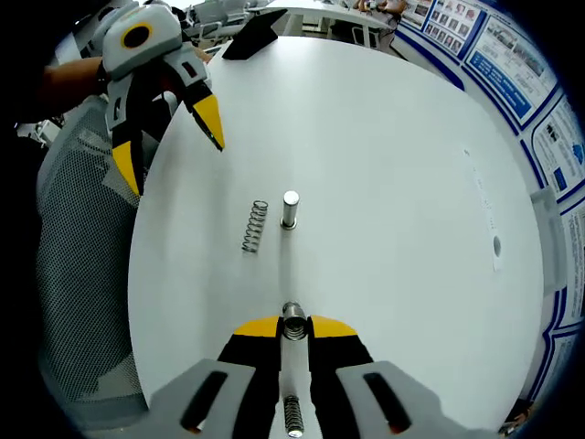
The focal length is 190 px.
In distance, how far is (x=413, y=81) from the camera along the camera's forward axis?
1.150 feet

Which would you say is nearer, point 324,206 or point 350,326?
point 350,326

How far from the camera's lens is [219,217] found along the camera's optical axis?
0.193 metres

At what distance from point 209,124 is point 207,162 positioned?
0.335 ft

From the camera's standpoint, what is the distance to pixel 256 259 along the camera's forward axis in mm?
182

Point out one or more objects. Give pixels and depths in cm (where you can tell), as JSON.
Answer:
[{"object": "held spring", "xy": [292, 416]}, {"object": "loose spring", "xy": [254, 226], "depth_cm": 19.2}, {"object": "bare pin", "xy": [290, 208], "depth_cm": 14.7}]

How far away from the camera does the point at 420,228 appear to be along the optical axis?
0.206 meters

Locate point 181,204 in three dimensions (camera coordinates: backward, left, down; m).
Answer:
(-0.194, 0.132, -0.025)

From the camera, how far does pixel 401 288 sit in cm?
18.2

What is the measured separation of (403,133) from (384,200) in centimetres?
14.9

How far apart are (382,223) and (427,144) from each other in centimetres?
19.9

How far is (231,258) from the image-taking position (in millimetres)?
181

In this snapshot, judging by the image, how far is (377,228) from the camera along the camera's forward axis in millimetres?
201

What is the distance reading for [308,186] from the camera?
0.211 metres

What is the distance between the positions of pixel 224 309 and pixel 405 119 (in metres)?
0.401

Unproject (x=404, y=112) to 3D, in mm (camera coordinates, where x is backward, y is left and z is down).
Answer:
(-282, -209, -221)

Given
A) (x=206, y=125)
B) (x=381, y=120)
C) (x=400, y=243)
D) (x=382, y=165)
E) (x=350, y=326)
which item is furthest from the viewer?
(x=381, y=120)

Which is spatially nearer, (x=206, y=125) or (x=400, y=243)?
(x=206, y=125)
